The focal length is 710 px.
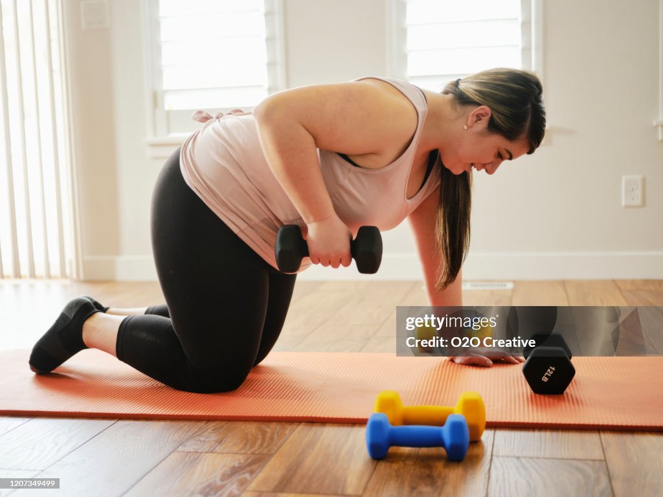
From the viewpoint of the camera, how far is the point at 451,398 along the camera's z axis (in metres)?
1.36

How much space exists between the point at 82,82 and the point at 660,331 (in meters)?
2.81

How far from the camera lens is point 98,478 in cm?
106

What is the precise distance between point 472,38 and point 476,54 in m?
0.07

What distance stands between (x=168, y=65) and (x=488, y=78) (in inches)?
92.8

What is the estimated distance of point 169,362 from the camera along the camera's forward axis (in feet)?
4.82

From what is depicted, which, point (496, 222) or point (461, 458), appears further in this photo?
point (496, 222)

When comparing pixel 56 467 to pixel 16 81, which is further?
pixel 16 81

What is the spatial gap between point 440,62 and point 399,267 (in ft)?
3.03

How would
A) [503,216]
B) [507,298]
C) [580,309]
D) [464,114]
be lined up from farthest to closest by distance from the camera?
[503,216] > [507,298] > [580,309] > [464,114]

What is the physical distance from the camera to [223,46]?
326 cm

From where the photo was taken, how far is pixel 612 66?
299 cm

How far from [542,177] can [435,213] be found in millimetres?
1687

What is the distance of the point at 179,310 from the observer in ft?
4.64

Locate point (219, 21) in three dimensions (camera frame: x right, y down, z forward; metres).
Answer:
(-0.52, -1.04, 3.25)

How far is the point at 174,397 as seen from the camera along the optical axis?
1437 mm

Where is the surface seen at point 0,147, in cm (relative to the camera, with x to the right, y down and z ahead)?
(-167, -51, 358)

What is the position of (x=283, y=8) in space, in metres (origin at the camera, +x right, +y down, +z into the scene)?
(-0.22, -1.09, 3.21)

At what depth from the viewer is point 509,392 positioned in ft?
4.58

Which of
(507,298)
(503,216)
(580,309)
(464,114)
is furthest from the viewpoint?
(503,216)

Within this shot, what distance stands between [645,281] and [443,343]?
5.49 feet

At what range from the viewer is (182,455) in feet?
3.73

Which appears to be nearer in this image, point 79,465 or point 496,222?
point 79,465
